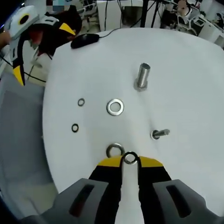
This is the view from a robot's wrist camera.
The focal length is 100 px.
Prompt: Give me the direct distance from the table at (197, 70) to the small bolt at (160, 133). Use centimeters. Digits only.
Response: 27.6

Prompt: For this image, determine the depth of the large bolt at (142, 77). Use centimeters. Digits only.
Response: 16.9

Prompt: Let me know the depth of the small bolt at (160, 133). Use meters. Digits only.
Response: 0.140

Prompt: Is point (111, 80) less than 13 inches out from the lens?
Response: yes

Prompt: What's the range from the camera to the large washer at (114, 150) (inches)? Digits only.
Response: 6.9

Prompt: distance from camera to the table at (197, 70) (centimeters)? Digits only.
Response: 21.2

